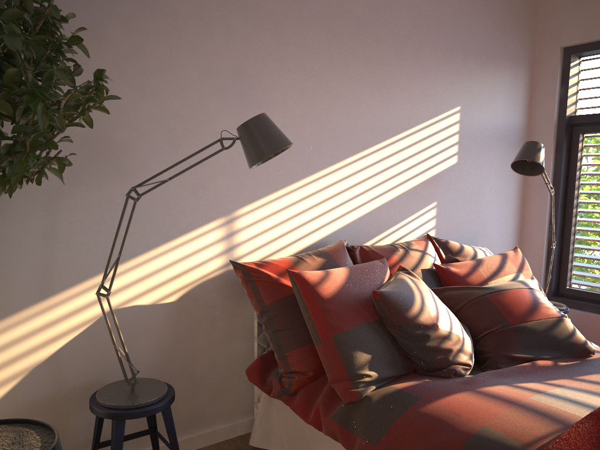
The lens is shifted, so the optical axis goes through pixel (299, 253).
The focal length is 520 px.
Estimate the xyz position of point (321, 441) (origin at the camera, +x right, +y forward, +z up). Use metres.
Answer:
(0.10, 2.34, -0.85)

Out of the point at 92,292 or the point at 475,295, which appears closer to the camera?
the point at 92,292

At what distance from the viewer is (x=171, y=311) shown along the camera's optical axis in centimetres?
247

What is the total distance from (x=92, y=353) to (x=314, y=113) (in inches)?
64.9

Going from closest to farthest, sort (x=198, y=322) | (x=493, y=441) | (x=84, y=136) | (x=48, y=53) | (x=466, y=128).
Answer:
1. (x=48, y=53)
2. (x=493, y=441)
3. (x=84, y=136)
4. (x=198, y=322)
5. (x=466, y=128)

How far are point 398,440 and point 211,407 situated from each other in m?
1.14

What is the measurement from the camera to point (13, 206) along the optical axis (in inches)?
79.9

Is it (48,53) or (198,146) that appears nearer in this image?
(48,53)

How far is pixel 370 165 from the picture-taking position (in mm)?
3110

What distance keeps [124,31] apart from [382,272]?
162 cm

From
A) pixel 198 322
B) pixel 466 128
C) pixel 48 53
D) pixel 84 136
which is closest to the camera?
pixel 48 53

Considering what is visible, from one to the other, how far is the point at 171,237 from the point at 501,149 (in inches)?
104

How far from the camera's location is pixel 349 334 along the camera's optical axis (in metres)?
2.21

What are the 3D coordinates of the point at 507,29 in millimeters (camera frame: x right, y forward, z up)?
(1495, 3735, 1617)

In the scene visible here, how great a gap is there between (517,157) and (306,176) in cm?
132

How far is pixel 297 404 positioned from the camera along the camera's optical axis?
2273mm

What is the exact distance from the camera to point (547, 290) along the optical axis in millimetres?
3726

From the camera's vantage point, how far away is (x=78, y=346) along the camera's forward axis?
2241 mm

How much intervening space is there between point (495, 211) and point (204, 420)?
2625 mm

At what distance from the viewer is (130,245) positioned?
2.32m

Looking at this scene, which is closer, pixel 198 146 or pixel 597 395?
pixel 597 395

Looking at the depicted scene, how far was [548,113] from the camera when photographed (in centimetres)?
393

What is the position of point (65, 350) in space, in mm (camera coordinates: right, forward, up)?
(-998, 2211, -414)
